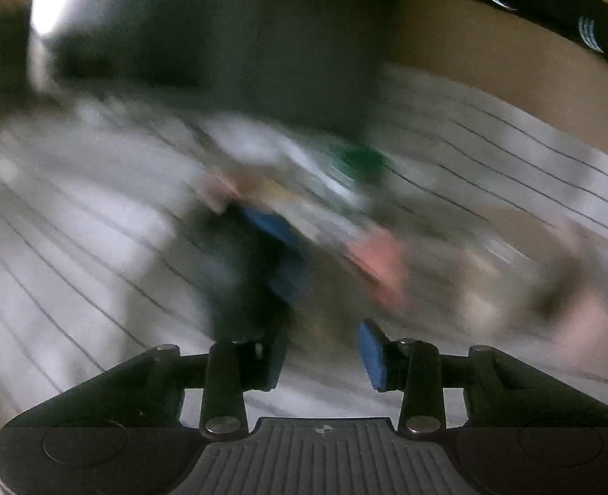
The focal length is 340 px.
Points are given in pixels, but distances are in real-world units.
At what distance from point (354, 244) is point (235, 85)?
0.265 metres

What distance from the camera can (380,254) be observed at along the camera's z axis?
0.261 m

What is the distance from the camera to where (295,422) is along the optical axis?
0.062 meters

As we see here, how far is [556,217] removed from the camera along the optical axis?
1.368 feet

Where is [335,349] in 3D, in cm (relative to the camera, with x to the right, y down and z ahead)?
(2.4, 7.9, 25.4)

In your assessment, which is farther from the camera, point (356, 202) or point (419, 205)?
point (419, 205)

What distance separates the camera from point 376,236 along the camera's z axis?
0.267m

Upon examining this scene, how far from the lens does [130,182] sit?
13.41 inches

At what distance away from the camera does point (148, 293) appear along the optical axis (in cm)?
26.9

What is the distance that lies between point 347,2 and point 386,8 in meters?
0.042

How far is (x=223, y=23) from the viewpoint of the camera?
347mm

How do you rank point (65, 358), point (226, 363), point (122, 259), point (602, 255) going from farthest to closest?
1. point (602, 255)
2. point (122, 259)
3. point (65, 358)
4. point (226, 363)

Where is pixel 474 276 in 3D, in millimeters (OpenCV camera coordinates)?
(144, 25, 262)

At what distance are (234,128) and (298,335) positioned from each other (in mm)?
365

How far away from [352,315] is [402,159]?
0.844 ft

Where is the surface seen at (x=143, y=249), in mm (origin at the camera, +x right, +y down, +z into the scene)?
(-148, 2, 289)

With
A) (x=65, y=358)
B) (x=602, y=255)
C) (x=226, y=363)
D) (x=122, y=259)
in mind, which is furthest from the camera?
(x=602, y=255)

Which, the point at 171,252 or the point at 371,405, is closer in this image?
the point at 371,405

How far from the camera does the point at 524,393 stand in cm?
6.0

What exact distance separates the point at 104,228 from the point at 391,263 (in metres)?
0.282

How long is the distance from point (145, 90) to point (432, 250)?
0.461 metres

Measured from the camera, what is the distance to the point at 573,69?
31.4 centimetres

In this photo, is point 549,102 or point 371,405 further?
point 549,102
